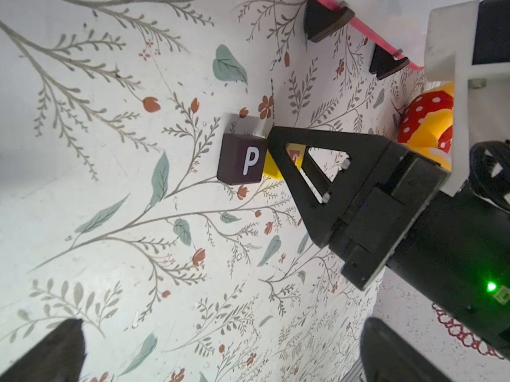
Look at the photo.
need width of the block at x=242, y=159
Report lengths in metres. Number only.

0.030

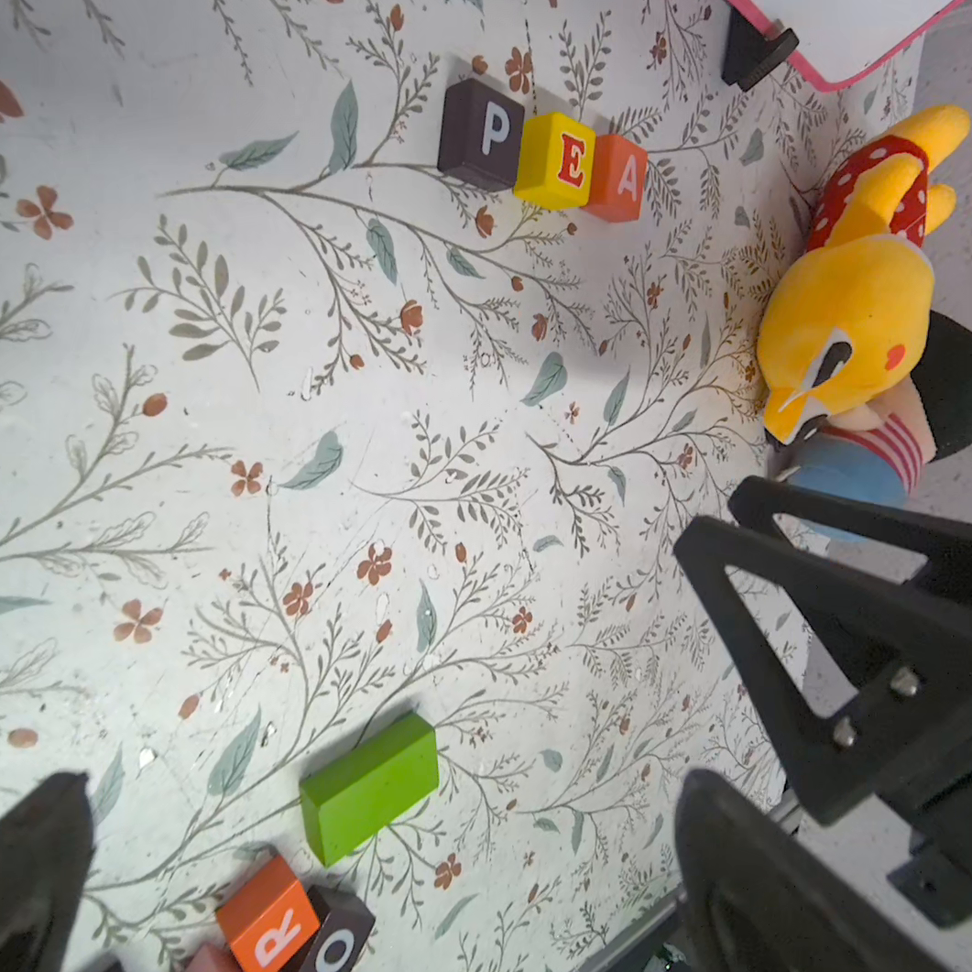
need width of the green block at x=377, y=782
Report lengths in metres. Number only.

0.034

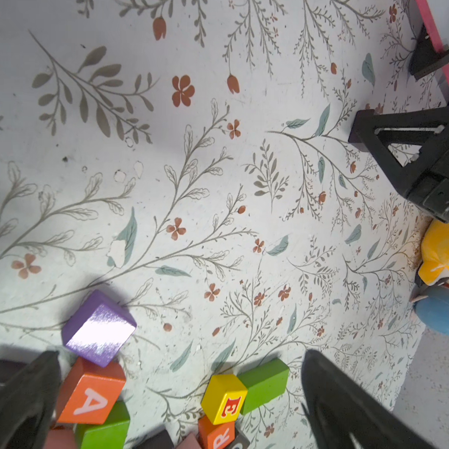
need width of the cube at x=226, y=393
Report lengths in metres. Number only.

0.033

